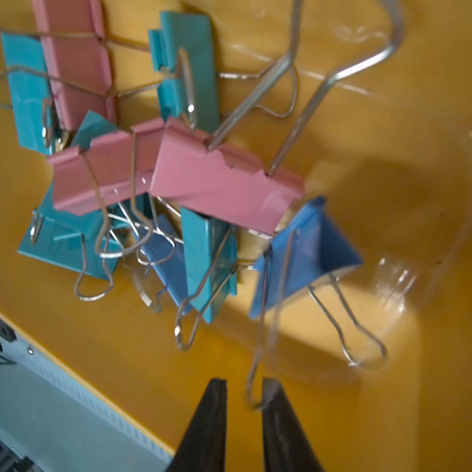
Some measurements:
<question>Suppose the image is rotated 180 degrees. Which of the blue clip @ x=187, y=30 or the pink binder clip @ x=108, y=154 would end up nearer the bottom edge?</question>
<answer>the blue clip</answer>
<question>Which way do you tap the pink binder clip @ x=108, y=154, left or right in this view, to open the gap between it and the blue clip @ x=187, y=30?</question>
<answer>left</answer>
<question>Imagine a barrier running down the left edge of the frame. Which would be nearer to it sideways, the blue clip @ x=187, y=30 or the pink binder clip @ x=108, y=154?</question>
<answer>the pink binder clip</answer>
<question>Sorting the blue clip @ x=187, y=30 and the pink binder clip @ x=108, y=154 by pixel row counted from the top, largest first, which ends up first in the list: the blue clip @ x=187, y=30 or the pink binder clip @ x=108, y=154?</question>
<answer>the pink binder clip</answer>
